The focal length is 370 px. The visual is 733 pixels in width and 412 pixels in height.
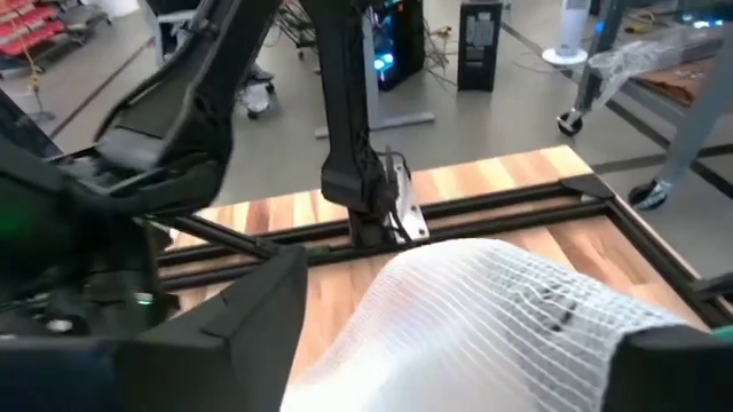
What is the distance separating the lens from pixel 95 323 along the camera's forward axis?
18.4 centimetres

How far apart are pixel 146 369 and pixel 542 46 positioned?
315.1 centimetres

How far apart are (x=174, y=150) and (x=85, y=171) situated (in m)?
0.050

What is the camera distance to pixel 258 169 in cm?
197.0

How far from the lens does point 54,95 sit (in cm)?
302.9

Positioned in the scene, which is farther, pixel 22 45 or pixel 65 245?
pixel 22 45

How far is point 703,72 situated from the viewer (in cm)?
128.3

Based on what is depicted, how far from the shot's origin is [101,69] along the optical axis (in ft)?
10.984

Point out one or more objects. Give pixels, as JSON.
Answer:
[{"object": "mesh strip", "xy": [493, 309]}]

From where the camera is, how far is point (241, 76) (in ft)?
0.891

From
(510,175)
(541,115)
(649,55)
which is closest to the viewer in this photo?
(510,175)

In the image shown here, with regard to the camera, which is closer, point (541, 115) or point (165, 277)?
point (165, 277)

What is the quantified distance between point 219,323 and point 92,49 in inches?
195.68

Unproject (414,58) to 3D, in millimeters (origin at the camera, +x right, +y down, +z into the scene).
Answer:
(332, -982, 2526)

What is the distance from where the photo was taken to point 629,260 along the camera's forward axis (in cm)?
49.9

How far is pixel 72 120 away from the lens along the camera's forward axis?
2.646 meters

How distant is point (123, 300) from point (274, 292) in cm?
16.8

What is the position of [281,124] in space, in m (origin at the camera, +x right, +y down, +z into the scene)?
(-0.518, -0.486, 2.288)
